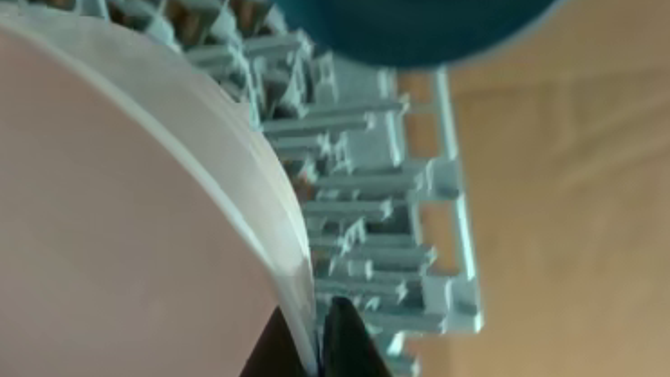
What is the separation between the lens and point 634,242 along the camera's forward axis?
1.835ft

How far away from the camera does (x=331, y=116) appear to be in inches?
16.46

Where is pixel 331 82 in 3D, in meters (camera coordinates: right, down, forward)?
(-0.003, -0.082, 0.443)

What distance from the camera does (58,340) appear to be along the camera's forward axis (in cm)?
14.6

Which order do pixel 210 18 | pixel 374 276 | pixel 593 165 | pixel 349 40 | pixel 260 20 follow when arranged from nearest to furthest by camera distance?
1. pixel 349 40
2. pixel 210 18
3. pixel 260 20
4. pixel 374 276
5. pixel 593 165

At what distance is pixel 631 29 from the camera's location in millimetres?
497

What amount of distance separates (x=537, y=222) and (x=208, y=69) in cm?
39.7

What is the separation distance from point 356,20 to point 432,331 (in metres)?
0.267

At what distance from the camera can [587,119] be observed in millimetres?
541

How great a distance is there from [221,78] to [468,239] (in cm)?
23.2

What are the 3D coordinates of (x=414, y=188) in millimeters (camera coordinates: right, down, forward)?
(60, -1, 451)

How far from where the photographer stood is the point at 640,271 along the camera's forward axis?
56.6 cm

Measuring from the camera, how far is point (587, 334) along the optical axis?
0.612 m

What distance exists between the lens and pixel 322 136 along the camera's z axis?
41.5 cm

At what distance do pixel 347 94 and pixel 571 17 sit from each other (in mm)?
226

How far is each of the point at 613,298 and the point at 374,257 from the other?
274 mm

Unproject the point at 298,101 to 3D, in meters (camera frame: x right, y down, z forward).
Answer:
(-0.026, -0.062, 0.410)

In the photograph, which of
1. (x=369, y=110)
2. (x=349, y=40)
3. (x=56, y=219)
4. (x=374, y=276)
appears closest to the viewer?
(x=56, y=219)

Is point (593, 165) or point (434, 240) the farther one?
point (593, 165)

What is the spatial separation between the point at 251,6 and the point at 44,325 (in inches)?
10.32

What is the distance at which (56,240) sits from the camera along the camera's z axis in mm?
138

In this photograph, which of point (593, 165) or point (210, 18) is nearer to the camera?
point (210, 18)

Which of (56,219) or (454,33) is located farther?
(454,33)
